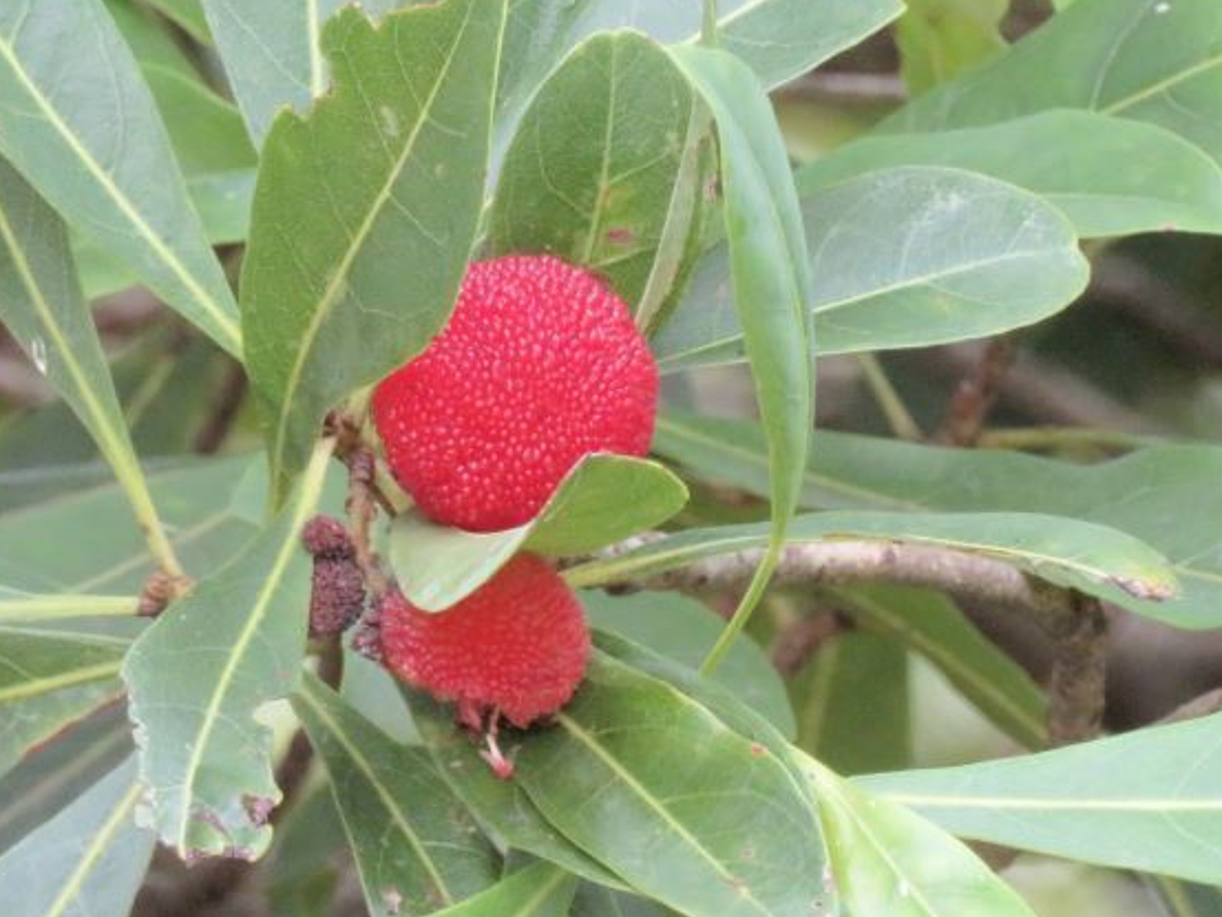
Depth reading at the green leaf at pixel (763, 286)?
~0.236 meters.
